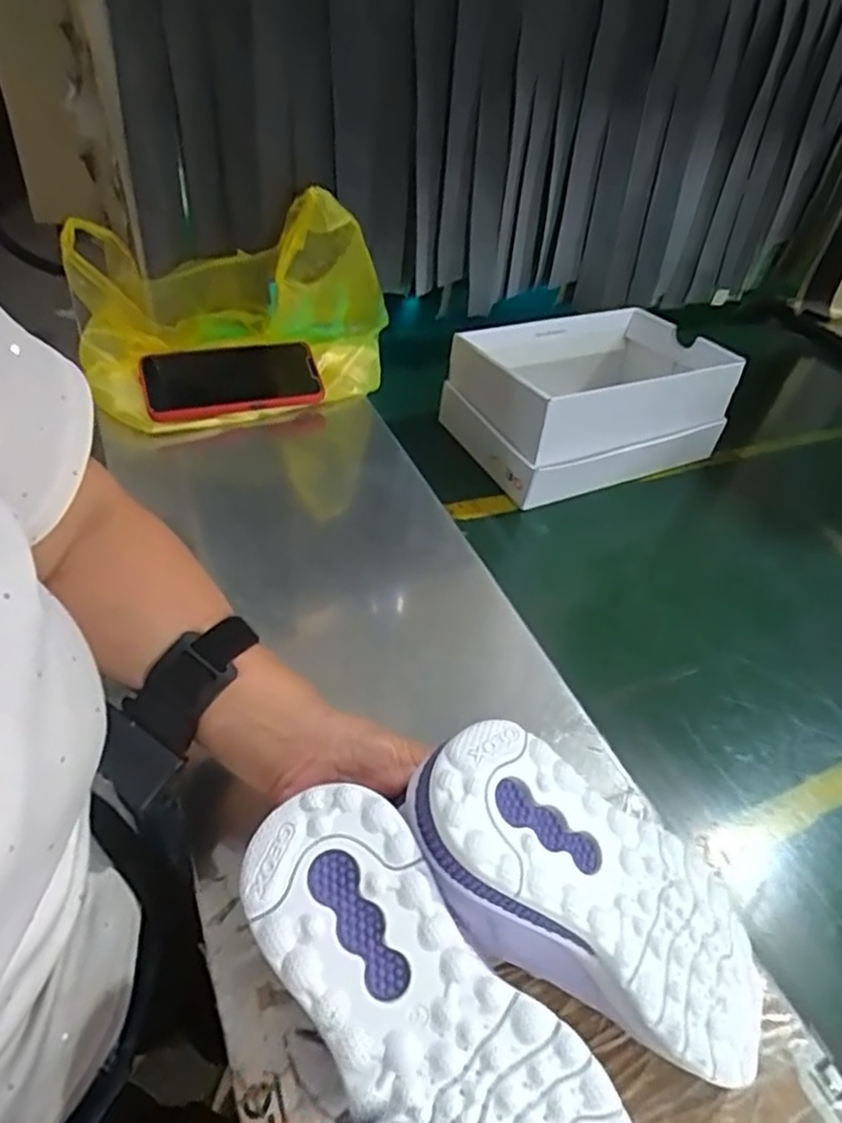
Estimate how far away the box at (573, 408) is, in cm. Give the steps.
Edges: (438, 412), (745, 366)
Physical size: about 32.2 cm
Apparent size = sqrt((745 - 438)^2 + (412 - 366)^2) = 310 px
Focal length: about 680 px
Depth = focal length * physical size / apparent size = 680 * 32.2 / 310 = 70.6 cm
